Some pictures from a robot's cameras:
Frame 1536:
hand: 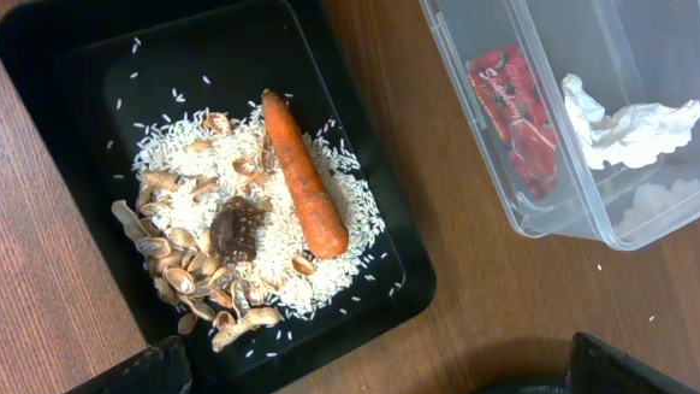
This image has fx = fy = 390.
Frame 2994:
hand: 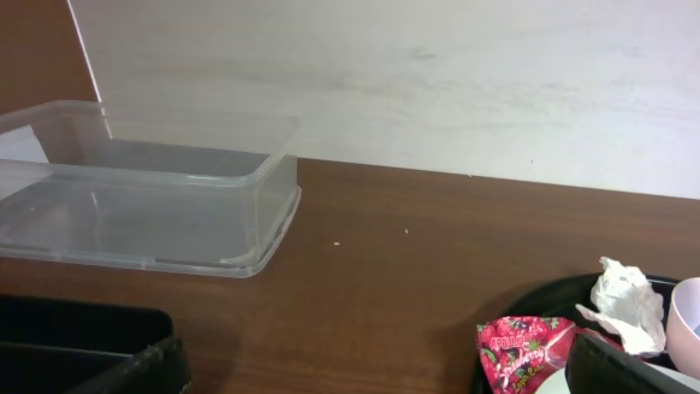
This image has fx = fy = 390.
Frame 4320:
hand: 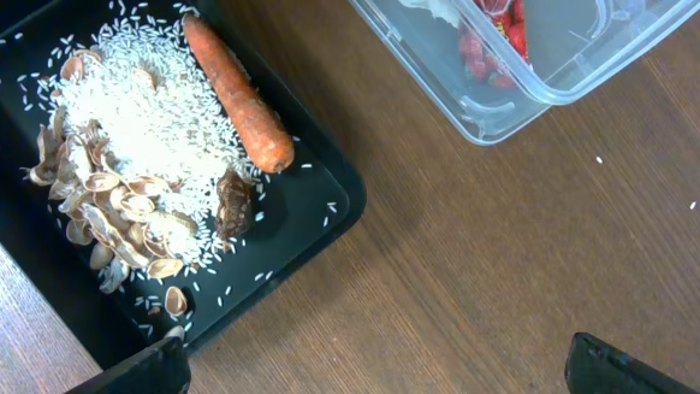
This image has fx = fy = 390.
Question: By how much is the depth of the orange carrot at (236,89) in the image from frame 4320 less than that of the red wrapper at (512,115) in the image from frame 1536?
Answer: 7.3 centimetres

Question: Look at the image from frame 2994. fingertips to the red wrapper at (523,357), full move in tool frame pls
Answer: 10.6 centimetres right, 14.8 centimetres down, 14.5 centimetres forward

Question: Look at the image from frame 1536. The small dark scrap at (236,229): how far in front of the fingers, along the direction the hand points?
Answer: 16.9 centimetres

